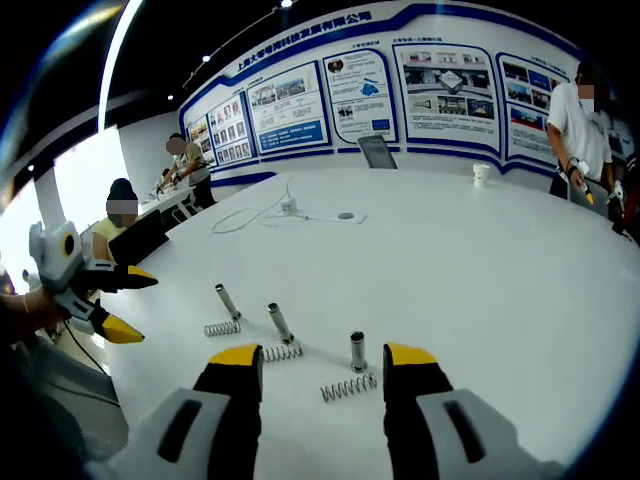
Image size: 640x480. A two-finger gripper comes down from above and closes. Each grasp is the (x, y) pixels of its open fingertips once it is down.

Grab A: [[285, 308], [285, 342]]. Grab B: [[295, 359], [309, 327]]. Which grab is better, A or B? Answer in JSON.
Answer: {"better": "A", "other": "misses"}

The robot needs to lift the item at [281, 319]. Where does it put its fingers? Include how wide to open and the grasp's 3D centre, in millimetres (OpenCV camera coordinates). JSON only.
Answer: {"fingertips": [[266, 326], [296, 323]], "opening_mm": 35, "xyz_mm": [-47, 86, 217]}

